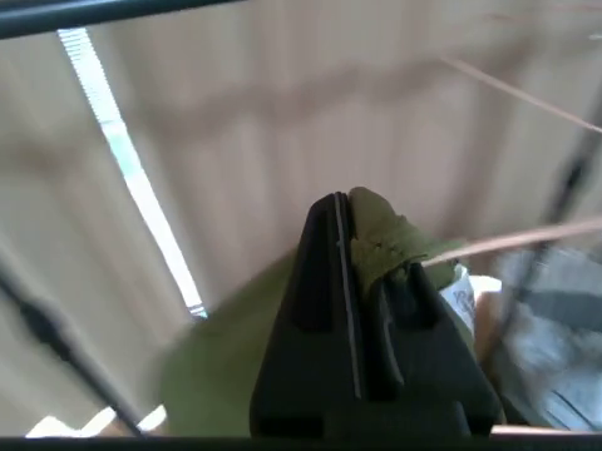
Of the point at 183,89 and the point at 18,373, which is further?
the point at 18,373

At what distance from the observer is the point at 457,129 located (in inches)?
30.52

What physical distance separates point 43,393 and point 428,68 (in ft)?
3.74

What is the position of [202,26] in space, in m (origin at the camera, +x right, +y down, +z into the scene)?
(-0.125, -0.256, 0.522)

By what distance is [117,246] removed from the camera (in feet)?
2.44

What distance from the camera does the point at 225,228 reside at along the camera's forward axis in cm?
78.2

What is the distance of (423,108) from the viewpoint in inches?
28.37

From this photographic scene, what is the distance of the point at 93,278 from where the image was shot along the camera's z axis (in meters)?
0.79

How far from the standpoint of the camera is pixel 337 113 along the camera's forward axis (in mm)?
677

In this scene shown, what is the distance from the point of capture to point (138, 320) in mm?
918

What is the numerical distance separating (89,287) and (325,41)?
2.055ft

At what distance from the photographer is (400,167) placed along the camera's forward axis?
0.81 metres

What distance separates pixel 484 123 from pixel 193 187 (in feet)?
1.86

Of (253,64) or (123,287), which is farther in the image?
(123,287)

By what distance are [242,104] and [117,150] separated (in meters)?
0.19

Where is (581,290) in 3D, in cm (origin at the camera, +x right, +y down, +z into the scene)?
(62.7, 14.4, 87.1)

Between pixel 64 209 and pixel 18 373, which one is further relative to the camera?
pixel 18 373

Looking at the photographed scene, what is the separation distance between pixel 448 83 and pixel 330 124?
0.726 ft

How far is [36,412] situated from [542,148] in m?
1.39

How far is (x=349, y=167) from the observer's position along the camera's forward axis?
30.14 inches

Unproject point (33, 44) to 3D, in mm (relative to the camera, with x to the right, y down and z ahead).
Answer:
(-312, -212, 482)
